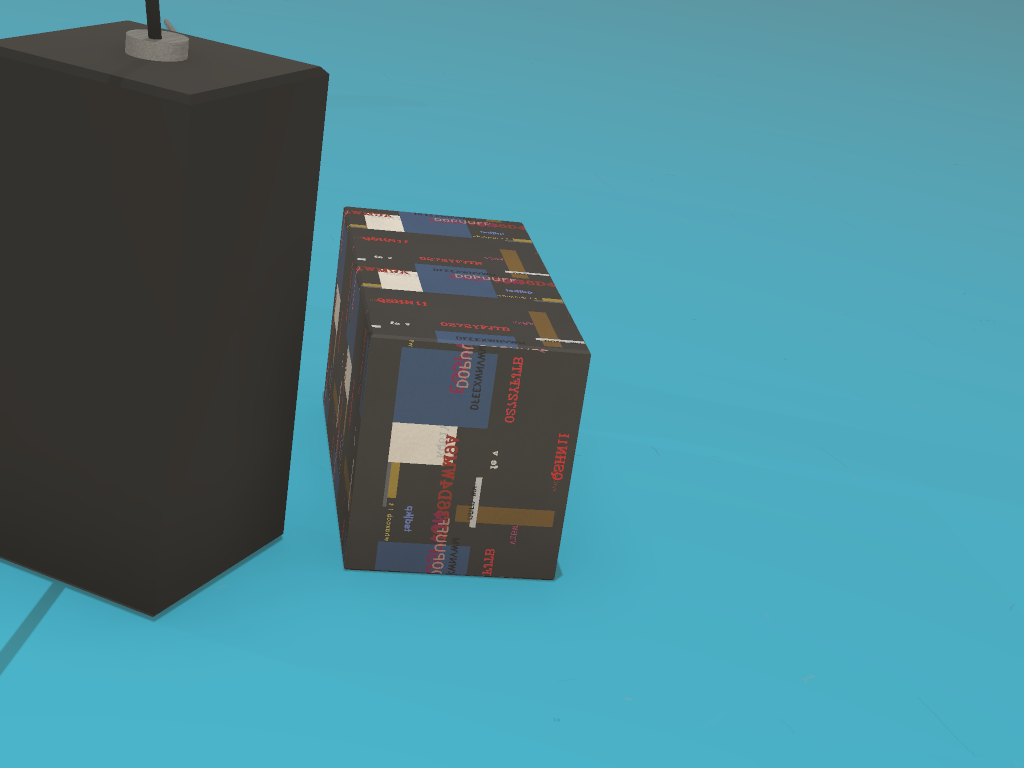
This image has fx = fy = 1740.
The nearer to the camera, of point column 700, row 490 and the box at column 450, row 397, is the box at column 450, row 397.
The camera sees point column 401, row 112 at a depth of 111.6 centimetres.
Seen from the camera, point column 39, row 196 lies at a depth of 46.1 centimetres.
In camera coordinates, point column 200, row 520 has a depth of 49.2 centimetres.
